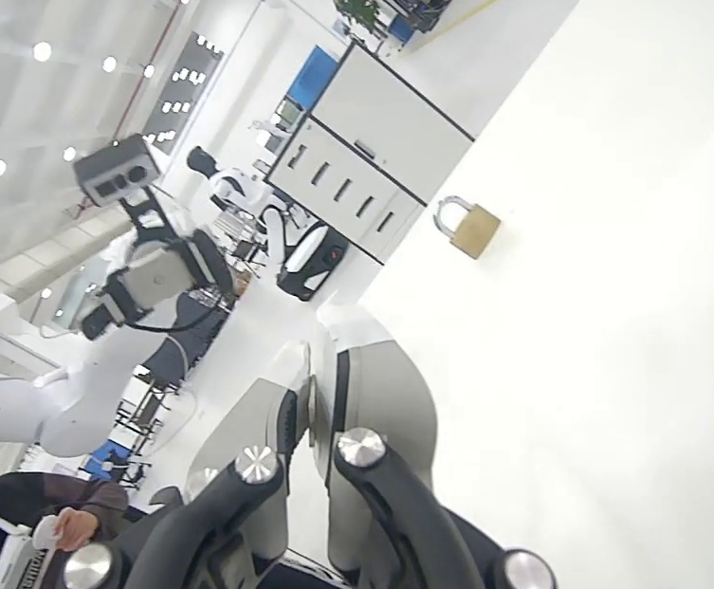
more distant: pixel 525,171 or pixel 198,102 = Pixel 198,102
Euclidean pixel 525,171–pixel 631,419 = 0.30 metres
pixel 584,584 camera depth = 0.20 metres
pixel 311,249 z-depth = 3.71 metres
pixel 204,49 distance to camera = 5.83 metres
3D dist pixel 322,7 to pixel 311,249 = 4.03 metres
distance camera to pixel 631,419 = 0.23 metres
